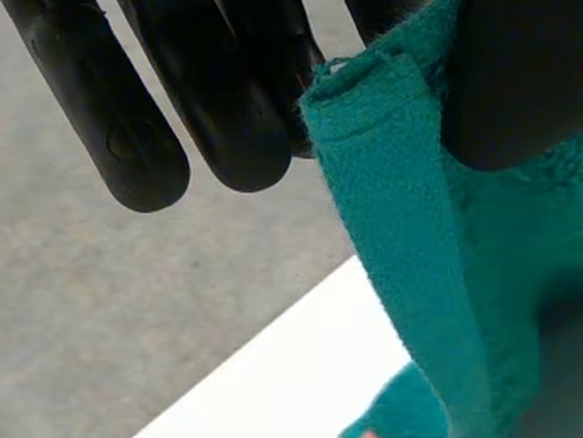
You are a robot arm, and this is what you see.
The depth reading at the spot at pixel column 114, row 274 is 27 in.
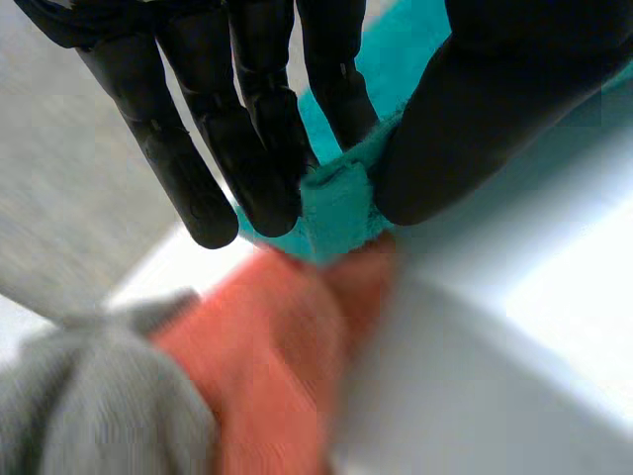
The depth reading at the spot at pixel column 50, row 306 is 22 in.
